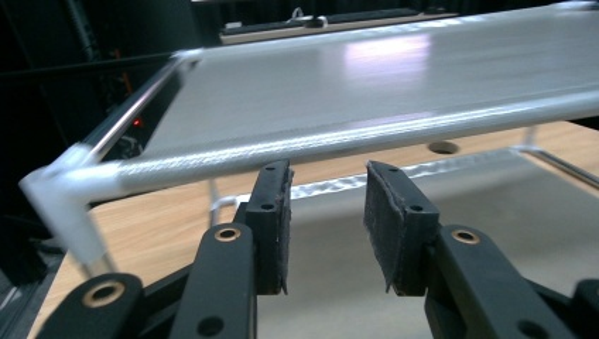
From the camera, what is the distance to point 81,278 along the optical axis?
1.053 ft

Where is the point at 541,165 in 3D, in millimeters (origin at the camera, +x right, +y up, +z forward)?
(346, 5, 432)

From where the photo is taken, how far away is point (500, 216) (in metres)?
0.348

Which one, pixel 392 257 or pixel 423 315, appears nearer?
pixel 392 257

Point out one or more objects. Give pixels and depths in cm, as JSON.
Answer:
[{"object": "white corner joint", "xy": [60, 194], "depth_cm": 14.5}]

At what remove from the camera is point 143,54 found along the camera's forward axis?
150.5 centimetres

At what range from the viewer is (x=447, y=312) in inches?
2.65

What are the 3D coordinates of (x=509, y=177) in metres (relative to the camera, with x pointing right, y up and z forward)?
(0.287, -0.011, 0.414)

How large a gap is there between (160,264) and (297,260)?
14.9cm

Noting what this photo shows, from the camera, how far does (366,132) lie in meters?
0.146

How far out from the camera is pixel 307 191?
42.5 centimetres

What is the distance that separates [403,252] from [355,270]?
9.37 inches

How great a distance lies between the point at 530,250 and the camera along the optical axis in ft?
0.990

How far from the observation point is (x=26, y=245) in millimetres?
1090

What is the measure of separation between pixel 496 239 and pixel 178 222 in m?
0.367

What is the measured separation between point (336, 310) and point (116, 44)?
5.835 ft

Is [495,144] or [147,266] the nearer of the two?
[147,266]

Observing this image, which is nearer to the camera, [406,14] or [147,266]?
[147,266]
